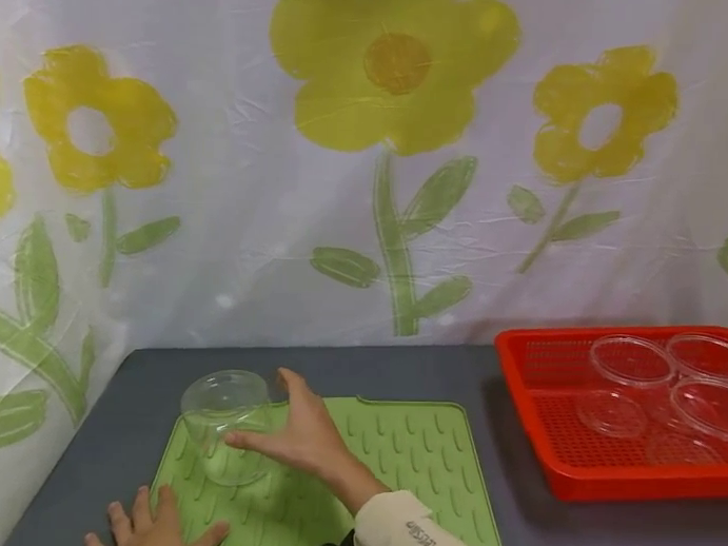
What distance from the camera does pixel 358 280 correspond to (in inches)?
30.85

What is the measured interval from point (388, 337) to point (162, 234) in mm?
391

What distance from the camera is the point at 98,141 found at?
615mm

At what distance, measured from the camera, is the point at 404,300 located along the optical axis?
79.9 centimetres

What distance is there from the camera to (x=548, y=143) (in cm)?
65.8

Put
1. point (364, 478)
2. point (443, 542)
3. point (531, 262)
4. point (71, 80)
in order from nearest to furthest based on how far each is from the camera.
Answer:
point (443, 542)
point (364, 478)
point (71, 80)
point (531, 262)

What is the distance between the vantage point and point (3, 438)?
0.508m

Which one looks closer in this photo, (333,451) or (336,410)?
(333,451)

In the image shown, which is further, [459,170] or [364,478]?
[459,170]

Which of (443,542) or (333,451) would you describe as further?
(333,451)

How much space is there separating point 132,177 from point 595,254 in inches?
25.78

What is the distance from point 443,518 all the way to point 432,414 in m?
0.171

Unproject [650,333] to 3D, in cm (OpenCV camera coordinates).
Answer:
(38.4, 9.0, 67.2)

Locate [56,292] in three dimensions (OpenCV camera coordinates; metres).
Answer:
(-0.341, 0.024, 0.567)

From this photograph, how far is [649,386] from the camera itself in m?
0.634

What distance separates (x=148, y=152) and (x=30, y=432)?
0.378 metres

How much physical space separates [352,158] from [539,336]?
0.363m

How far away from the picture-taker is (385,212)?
2.317 ft

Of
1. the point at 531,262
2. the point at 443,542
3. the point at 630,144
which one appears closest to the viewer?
the point at 443,542

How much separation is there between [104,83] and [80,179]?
0.437 ft

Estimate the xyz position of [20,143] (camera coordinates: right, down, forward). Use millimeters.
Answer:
(-327, -136, 496)

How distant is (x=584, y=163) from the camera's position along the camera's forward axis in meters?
0.680

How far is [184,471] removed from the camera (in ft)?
2.042
